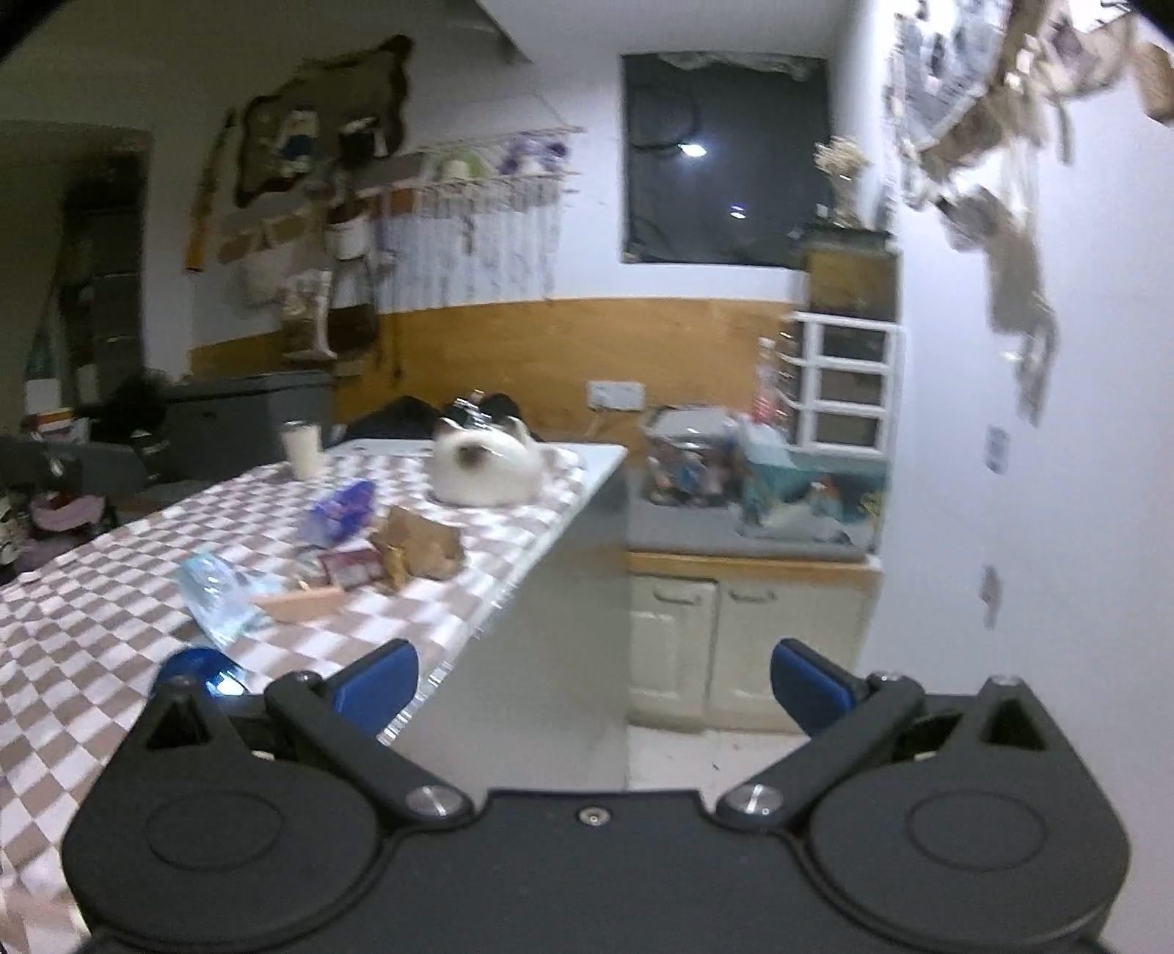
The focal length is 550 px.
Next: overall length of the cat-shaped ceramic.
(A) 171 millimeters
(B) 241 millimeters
(A) 171 millimeters
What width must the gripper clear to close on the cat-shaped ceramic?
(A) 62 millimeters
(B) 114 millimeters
(B) 114 millimeters
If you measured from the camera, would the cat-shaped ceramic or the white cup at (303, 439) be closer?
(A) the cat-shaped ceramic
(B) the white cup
(A) the cat-shaped ceramic
